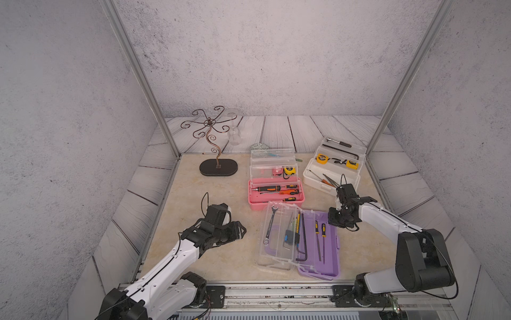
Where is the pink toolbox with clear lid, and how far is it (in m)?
(273, 177), 1.029 m
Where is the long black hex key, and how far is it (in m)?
(357, 156), 1.062 m
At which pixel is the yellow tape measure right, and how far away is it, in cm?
(352, 164), 105.1 cm
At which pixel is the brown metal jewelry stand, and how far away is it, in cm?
(216, 167), 114.4 cm
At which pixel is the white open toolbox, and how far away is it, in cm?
(337, 162), 109.2 cm
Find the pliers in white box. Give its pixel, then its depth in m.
(336, 184), 1.074 m
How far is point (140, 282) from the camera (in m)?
0.445
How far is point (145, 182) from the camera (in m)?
0.930
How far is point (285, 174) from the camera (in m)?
1.028
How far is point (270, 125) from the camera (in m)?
1.125
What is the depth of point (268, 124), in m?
1.125
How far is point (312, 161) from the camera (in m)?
1.078
